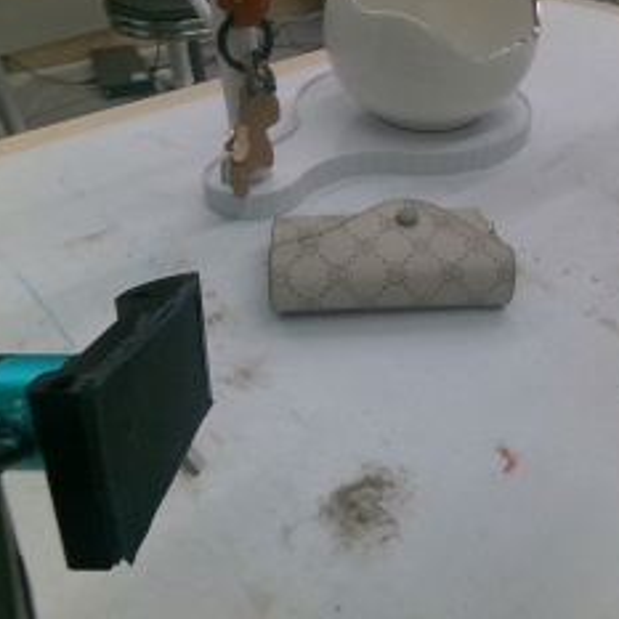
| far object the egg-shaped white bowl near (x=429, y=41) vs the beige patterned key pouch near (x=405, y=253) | The egg-shaped white bowl. |
